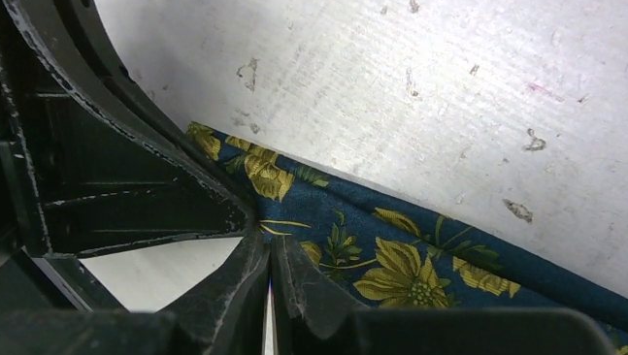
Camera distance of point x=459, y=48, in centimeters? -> approximately 15.8 centimeters
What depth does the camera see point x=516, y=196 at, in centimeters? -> approximately 15.3 centimeters
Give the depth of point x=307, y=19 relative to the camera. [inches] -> approximately 7.1 inches
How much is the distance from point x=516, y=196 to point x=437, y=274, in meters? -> approximately 0.039 meters
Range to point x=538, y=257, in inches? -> approximately 5.9 inches
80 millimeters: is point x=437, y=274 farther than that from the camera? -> yep
